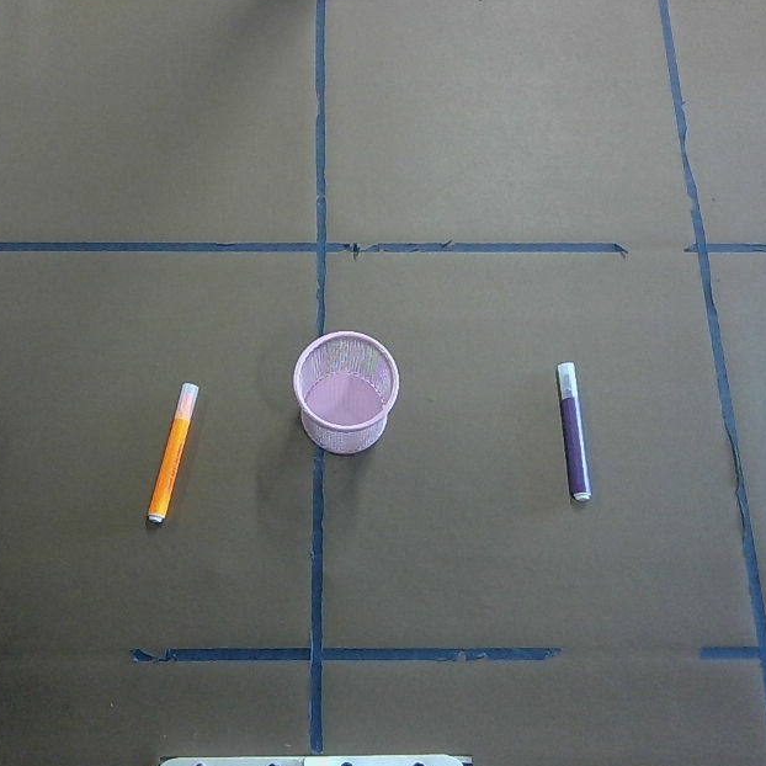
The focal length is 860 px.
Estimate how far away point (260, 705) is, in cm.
74.0
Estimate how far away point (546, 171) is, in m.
0.936
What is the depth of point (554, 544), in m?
0.792
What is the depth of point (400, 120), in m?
0.956
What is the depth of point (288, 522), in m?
0.799
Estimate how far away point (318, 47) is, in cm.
99.1
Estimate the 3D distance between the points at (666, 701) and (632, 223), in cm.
47.0
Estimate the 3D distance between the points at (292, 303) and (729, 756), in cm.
56.6
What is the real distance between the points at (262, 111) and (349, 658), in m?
0.581
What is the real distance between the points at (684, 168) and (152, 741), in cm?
78.2
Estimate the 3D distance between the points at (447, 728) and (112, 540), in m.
0.340
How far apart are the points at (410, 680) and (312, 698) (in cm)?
8.7
